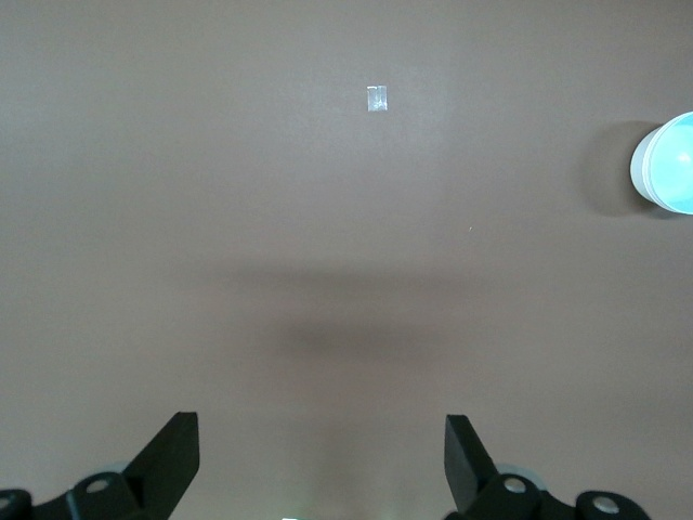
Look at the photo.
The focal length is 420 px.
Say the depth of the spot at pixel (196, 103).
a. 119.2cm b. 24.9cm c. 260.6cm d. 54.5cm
d
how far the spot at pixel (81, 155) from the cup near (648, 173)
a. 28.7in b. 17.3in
a
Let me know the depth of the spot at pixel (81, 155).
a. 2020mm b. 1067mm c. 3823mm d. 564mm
d
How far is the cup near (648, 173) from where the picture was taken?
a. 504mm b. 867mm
a
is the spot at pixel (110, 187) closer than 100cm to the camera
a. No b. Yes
b
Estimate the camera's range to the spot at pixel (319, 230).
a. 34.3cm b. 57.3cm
b
